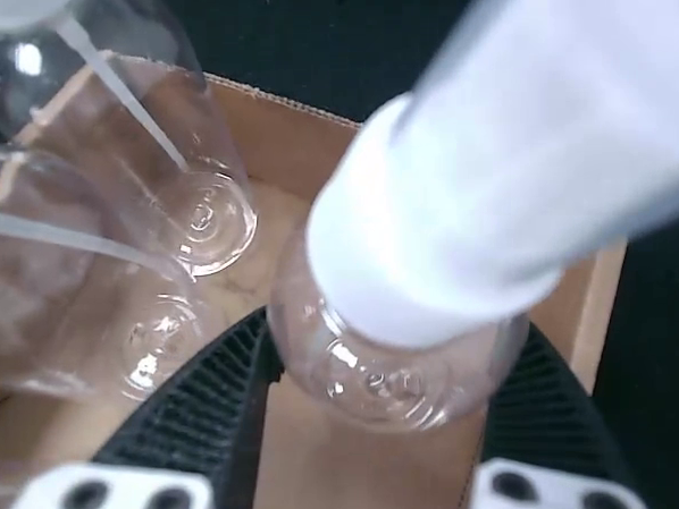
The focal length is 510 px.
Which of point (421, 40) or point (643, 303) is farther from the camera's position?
point (421, 40)

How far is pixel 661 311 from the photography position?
15.6cm

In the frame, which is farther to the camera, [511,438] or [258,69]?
[258,69]

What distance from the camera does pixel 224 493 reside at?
0.264ft

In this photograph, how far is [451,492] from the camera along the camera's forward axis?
0.145 metres

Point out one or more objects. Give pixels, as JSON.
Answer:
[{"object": "clear bottle", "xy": [382, 382]}]

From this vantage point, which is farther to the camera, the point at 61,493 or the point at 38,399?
the point at 38,399

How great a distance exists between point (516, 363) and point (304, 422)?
0.232ft

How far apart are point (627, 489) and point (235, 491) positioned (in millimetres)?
61

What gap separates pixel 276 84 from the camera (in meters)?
0.198

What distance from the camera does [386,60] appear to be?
0.199 metres

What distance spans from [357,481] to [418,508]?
1.8cm

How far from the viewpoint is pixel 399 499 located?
14.6cm

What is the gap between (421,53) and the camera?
19.9cm

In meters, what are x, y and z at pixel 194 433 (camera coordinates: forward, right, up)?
(0.090, -0.025, -0.031)

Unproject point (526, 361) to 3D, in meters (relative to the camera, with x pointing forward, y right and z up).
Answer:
(0.105, 0.038, -0.022)

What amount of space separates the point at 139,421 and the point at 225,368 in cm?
1.8

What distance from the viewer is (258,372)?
4.21 inches
